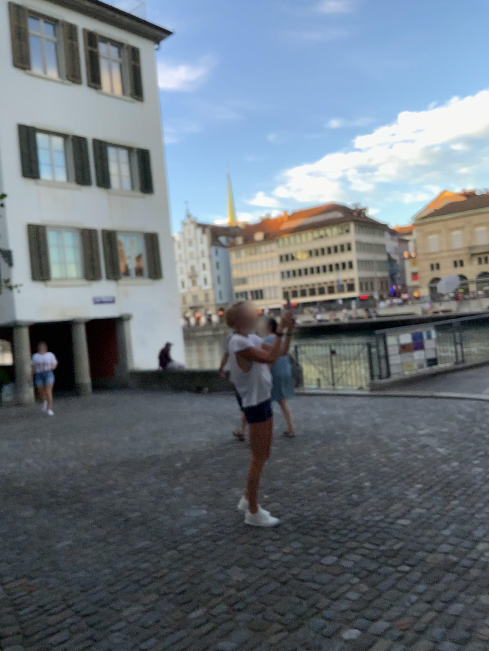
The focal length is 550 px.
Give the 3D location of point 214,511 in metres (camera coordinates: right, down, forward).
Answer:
(-0.23, 1.51, 4.30)

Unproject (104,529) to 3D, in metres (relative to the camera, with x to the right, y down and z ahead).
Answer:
(-1.06, 1.61, 4.21)

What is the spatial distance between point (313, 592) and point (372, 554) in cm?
57

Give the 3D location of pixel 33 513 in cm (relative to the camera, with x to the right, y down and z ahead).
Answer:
(-183, 170, 478)

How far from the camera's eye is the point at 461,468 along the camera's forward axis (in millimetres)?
4977

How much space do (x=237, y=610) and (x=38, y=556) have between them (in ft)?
5.67

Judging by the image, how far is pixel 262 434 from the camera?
3.94m

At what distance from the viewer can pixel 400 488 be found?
452 centimetres

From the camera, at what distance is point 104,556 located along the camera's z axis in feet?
12.1

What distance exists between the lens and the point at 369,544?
348 centimetres

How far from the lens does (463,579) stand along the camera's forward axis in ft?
9.71

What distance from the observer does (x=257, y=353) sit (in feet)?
12.6

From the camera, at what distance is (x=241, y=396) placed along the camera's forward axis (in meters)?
3.97

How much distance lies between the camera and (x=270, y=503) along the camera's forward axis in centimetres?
431
